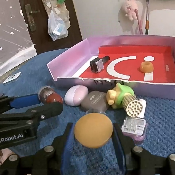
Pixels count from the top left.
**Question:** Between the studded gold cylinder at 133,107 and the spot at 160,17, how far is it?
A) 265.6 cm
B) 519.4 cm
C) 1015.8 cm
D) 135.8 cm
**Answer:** D

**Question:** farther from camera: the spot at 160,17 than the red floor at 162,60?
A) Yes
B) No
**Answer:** A

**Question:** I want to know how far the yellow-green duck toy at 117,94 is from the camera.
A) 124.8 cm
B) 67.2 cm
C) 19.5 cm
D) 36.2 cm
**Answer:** C

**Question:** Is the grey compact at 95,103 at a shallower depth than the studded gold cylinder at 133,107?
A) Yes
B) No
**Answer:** B

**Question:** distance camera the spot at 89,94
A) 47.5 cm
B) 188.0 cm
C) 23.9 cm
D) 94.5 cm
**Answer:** C

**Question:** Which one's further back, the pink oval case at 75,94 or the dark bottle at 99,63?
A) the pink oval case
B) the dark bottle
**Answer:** B

